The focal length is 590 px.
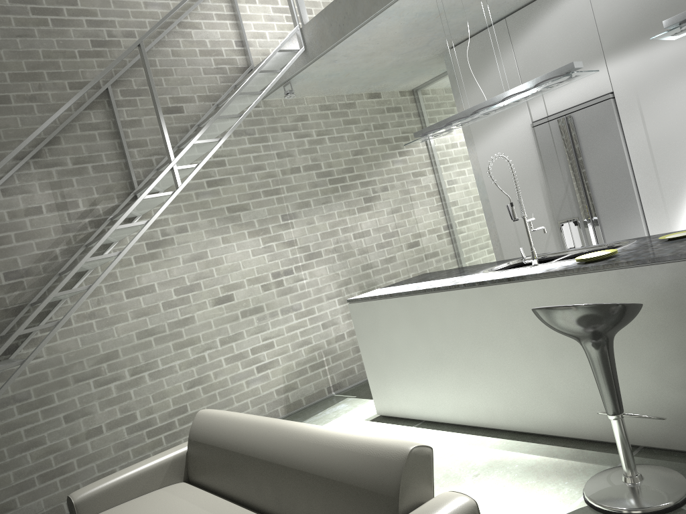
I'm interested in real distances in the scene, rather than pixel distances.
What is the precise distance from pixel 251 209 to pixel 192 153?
1.01 m

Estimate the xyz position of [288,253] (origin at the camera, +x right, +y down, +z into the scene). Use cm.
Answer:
(-53, -3, 578)

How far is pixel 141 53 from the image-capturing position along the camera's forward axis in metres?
4.23

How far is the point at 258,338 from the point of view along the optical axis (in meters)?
5.47

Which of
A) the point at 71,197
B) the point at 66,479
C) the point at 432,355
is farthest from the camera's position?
the point at 71,197

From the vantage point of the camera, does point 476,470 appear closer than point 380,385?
Yes

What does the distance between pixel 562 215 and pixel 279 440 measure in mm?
3616

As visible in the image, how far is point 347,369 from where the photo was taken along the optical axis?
6003 millimetres

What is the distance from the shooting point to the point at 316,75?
5527 millimetres

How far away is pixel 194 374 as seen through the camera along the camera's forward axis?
5069mm

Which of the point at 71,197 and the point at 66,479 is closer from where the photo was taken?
the point at 66,479

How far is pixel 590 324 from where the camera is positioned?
2.47 meters

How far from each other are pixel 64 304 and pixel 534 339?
11.2 feet

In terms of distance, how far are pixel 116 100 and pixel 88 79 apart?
0.85 ft

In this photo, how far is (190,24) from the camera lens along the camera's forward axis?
5.51 metres

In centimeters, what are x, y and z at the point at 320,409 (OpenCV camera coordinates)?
(-21, 140, 546)

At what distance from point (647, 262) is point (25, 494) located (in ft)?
14.1

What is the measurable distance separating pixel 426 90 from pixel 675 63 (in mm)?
3090

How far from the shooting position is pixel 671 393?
2868 mm

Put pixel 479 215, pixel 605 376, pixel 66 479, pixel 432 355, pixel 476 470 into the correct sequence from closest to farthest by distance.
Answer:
pixel 605 376 → pixel 476 470 → pixel 432 355 → pixel 66 479 → pixel 479 215

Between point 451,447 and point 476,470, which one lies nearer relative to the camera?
point 476,470

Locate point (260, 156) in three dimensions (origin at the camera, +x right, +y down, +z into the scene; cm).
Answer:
(-80, -98, 575)

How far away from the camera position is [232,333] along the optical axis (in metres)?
5.32
